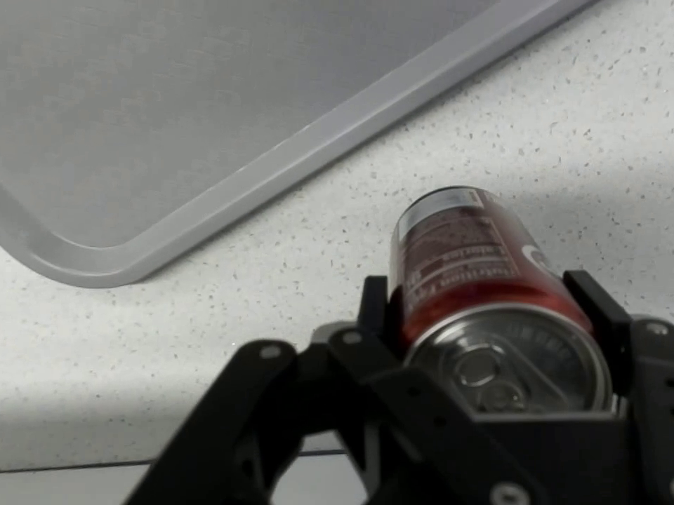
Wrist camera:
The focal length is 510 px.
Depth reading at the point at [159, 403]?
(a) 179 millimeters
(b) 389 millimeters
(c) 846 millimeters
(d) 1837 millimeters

b

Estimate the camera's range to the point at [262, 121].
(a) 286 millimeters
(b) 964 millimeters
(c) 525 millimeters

a

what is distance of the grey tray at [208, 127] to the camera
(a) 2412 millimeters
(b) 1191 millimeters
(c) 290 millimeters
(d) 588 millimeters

c

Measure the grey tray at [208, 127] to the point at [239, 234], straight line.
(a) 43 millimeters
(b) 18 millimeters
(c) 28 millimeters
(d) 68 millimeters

d

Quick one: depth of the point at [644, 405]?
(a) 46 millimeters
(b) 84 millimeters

b

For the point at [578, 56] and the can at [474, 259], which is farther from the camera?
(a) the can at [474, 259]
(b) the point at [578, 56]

b

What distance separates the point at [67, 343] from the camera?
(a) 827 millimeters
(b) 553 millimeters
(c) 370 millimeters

c

